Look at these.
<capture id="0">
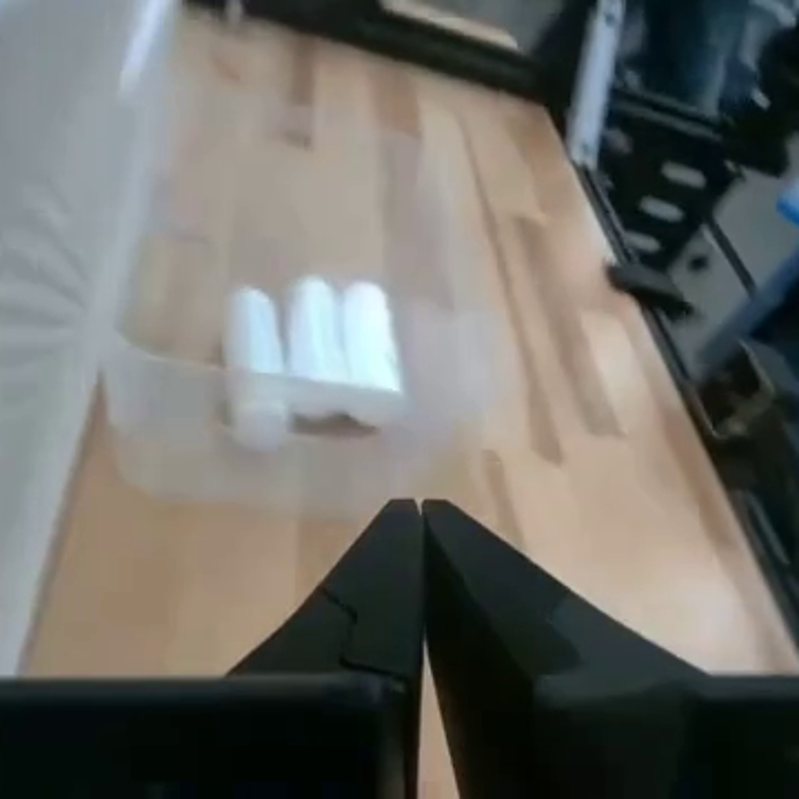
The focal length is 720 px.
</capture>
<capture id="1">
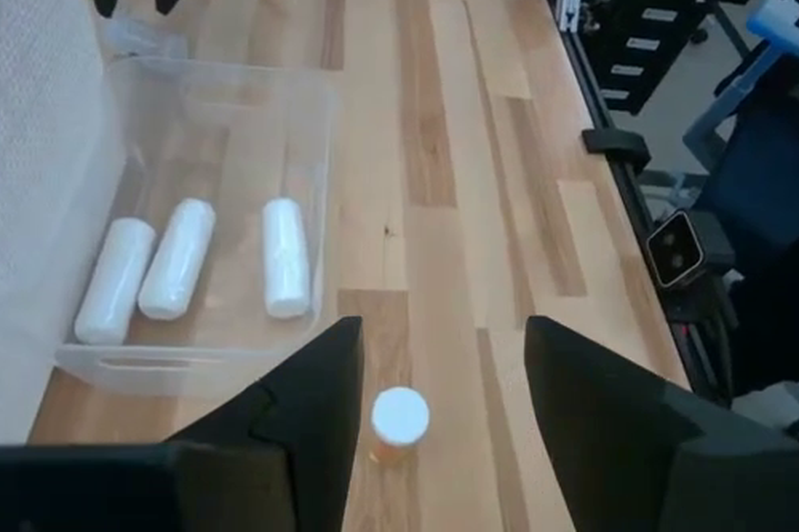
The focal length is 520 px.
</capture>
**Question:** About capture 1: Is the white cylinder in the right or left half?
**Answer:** left

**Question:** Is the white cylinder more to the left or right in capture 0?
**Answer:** left

